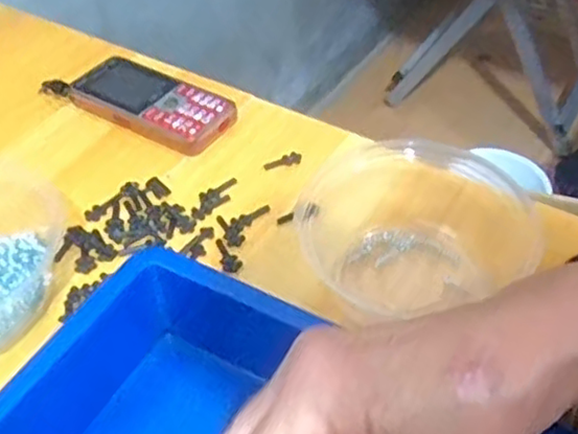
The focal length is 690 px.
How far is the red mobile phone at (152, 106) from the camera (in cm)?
54.0
